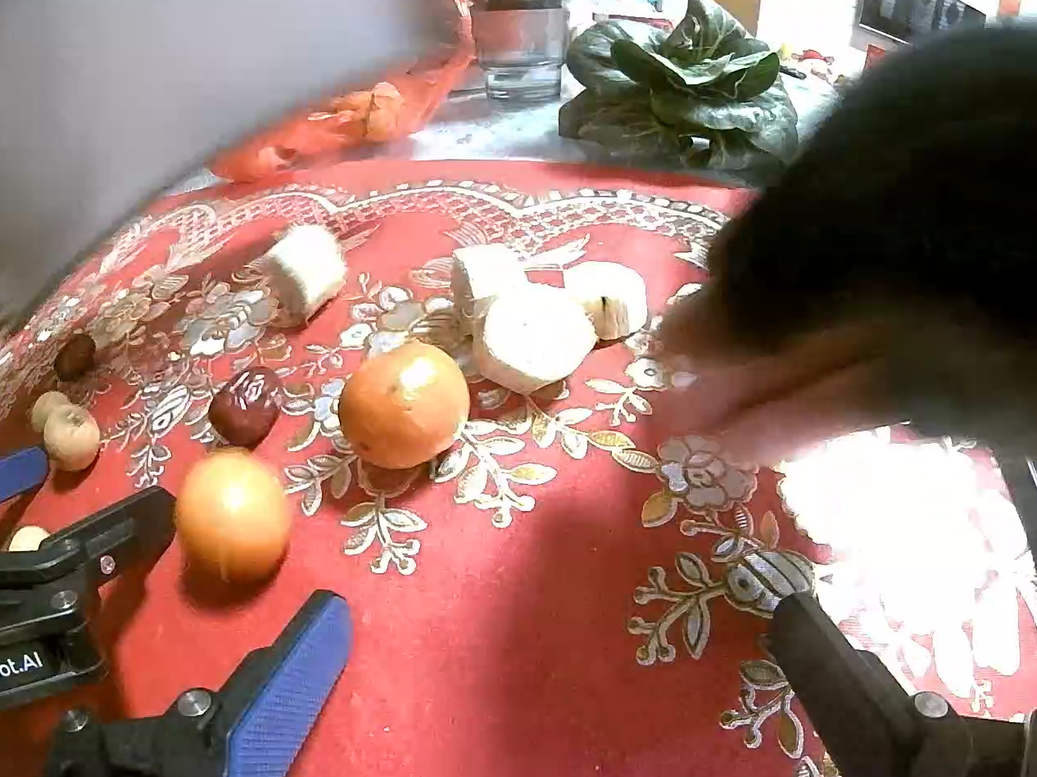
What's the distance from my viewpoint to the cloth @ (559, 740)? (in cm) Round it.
Around 10 centimetres.
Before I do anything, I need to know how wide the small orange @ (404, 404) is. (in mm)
It's about 34 millimetres across.
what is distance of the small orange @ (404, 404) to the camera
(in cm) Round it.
About 12 centimetres.
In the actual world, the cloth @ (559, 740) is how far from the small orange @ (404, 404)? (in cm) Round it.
9 centimetres or so.
